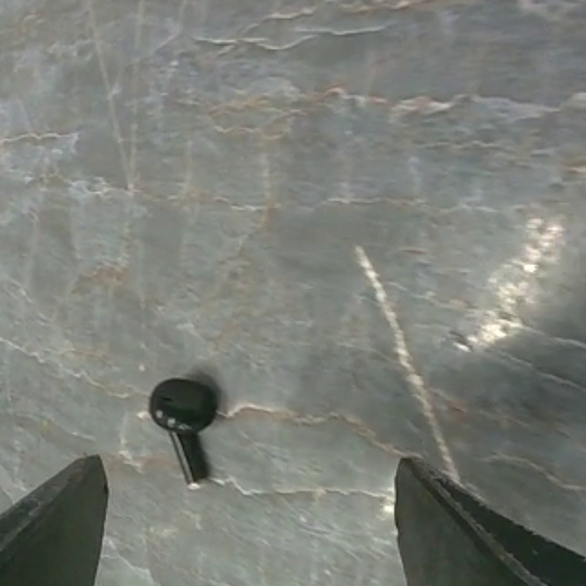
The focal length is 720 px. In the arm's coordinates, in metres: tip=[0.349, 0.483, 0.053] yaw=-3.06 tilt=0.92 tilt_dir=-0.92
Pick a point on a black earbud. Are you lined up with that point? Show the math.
Black earbud: at (183, 406)
Where the gripper would land, going straight down: (335, 443)
Offset right in the picture ≈ -0.042 m
Offset up in the picture ≈ 0.006 m
Picture right, in the arm's axes = (cos(yaw), sin(yaw)) = (cos(-3.06), sin(-3.06)) = (-0.997, -0.082)
Picture up, in the arm's axes = (-sin(yaw), cos(yaw)) = (0.082, -0.997)
Move = offset right · picture right + offset up · picture up = -0.042 · (-0.997, -0.082) + 0.006 · (0.082, -0.997) = (0.042, -0.003) m
New position = tip + move = (0.349, 0.483) + (0.042, -0.003) = (0.391, 0.480) m
Length of the move = √(0.042² + (-0.003)²) = 0.042 m
Lined up (within 0.02 m)? 0.042 ≥ 0.02, so no
